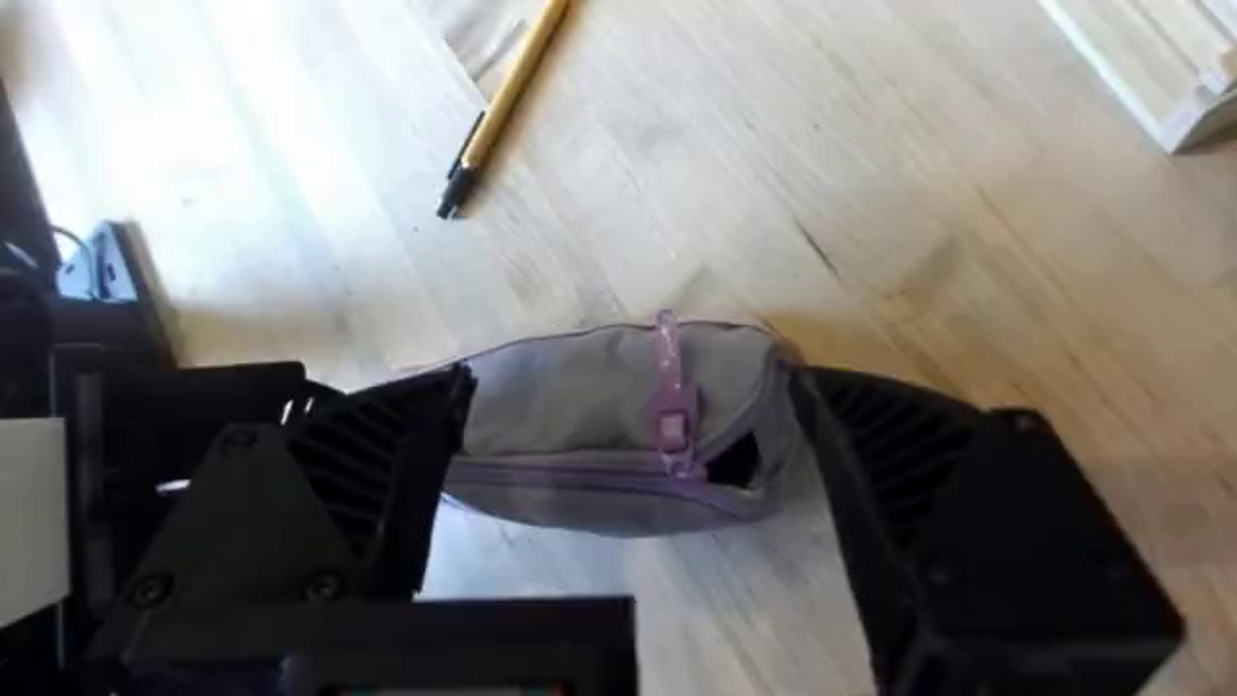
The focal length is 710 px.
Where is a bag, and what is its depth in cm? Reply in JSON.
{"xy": [632, 435], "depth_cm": 25.4}
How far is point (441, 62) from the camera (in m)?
0.430
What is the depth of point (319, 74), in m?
0.473
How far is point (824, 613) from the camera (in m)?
0.299
